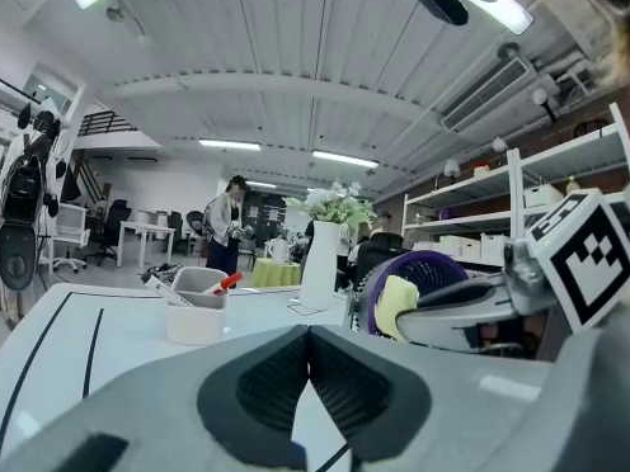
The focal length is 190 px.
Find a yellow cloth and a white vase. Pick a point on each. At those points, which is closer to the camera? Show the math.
Yellow cloth: pixel (269, 275), depth ≈ 186.4 cm
White vase: pixel (320, 268), depth ≈ 50.7 cm
Compare the depths: 50.7 < 186.4
Closer to the camera: white vase
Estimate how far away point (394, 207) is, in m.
4.537
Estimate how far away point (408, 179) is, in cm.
416.7
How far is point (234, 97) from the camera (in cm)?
239.5
